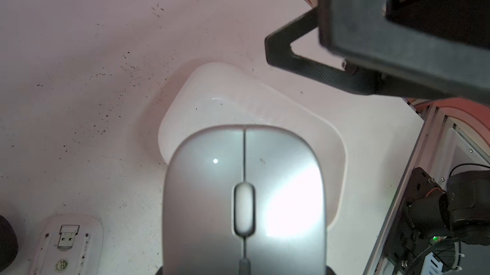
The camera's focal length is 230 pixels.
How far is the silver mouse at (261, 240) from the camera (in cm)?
7.6
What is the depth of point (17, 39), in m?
0.297
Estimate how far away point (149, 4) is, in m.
0.385
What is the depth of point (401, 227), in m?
0.391
